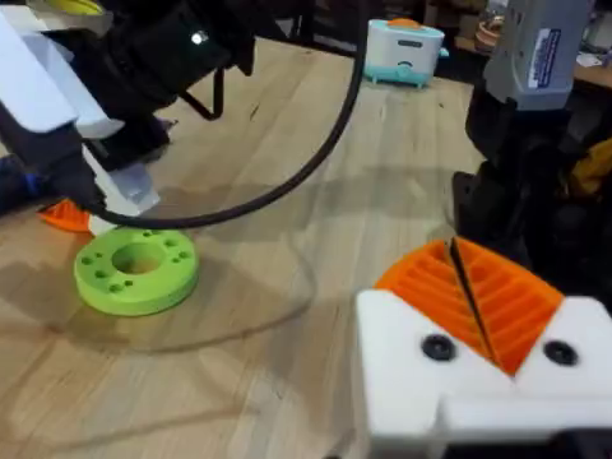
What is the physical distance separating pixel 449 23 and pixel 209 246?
6.182ft

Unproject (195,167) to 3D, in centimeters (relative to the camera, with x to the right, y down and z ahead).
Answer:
(-11.9, -6.7, 51.7)

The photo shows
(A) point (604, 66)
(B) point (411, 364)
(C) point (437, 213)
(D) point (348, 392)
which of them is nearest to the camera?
(B) point (411, 364)

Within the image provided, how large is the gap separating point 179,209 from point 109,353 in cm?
16.9

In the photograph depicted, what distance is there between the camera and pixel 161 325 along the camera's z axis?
34.1 centimetres

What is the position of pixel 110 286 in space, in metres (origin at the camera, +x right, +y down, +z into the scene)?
(-0.139, 0.041, 0.343)

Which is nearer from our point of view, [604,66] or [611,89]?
[611,89]

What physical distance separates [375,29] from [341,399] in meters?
0.64

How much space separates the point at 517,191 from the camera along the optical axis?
0.43 metres

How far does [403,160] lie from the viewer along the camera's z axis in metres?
0.60

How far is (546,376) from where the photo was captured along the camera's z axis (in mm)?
105

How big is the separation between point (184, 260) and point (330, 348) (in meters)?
0.13

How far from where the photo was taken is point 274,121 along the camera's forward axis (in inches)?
24.96

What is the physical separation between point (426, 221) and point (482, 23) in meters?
1.77

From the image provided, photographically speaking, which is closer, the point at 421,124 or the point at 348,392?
the point at 348,392

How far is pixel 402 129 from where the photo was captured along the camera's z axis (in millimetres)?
674

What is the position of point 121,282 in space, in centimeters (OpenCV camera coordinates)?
(-13.3, 3.9, 34.7)

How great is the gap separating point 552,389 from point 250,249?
0.34 m

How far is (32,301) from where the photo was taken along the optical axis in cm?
34.6

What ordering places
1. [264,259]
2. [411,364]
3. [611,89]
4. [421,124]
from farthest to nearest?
[611,89] > [421,124] > [264,259] > [411,364]

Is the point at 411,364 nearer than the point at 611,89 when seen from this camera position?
Yes

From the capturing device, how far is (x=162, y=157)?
524mm

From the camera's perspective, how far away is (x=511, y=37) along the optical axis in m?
0.38
